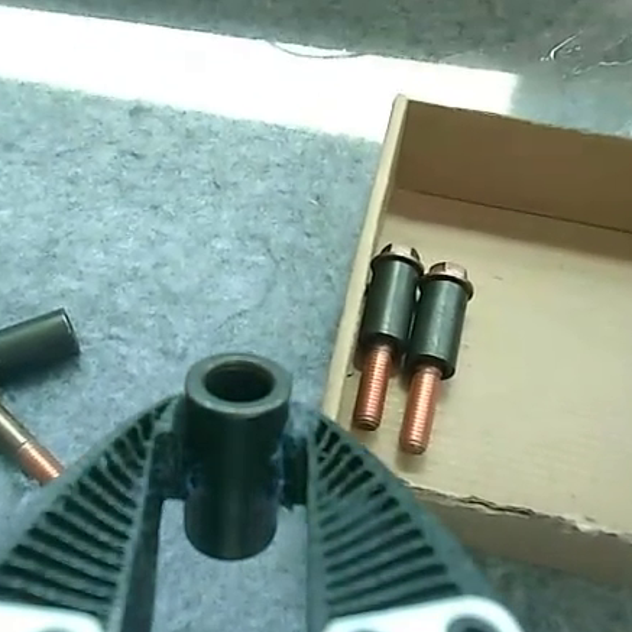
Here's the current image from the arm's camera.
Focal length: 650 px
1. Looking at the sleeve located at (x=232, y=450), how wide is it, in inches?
0.7 in
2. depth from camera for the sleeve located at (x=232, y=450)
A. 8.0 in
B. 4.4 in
B. 4.4 in
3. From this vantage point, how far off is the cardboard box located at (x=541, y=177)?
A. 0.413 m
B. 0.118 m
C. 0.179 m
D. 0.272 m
D. 0.272 m
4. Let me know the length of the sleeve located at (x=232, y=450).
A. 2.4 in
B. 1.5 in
B. 1.5 in
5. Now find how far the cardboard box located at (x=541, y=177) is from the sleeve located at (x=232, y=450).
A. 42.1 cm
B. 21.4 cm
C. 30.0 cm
B. 21.4 cm
